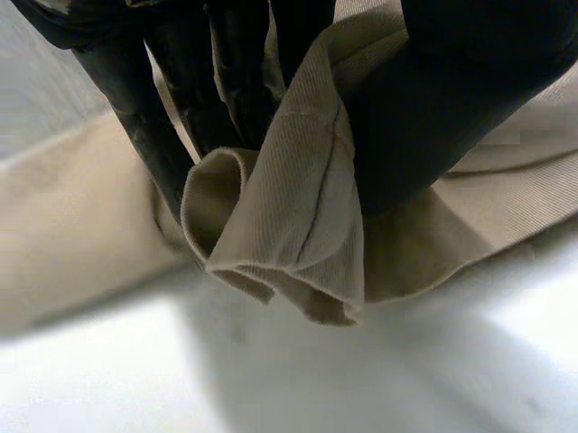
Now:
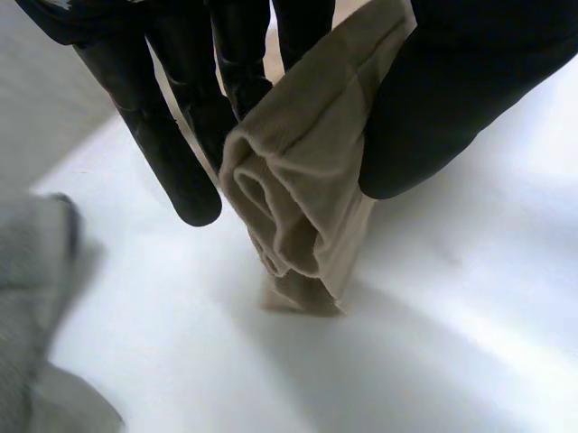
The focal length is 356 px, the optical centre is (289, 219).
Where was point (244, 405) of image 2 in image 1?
out of view
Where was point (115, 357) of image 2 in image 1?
out of view
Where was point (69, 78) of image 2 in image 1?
[35, 77]
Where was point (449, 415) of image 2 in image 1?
out of view
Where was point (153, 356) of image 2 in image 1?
out of view
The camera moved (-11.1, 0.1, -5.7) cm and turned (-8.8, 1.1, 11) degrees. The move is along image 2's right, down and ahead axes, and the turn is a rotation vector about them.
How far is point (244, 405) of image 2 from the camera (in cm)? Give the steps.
Match in image 1: out of view, so can't triangulate
Estimated depth ≈ 21.2 cm
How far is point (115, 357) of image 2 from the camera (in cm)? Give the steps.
Match in image 1: out of view, so can't triangulate
Estimated depth ≈ 27.5 cm
